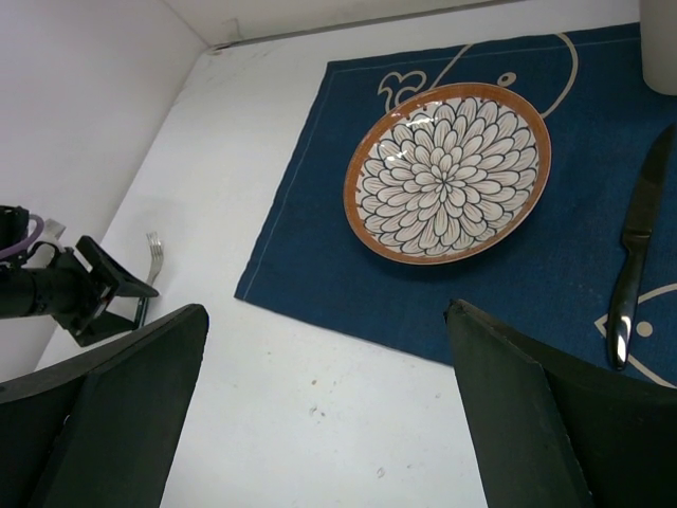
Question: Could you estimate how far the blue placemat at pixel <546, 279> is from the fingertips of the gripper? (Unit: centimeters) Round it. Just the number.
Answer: 27

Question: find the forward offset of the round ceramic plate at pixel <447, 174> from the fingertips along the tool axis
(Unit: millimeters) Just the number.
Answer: 263

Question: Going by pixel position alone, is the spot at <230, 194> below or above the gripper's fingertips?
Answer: above

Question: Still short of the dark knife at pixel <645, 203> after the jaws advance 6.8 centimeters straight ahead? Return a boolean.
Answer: true

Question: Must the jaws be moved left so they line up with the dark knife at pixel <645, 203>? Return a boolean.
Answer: false

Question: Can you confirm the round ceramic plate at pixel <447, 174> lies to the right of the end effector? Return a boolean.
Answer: true

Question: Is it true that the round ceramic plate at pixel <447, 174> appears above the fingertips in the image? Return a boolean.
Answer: true

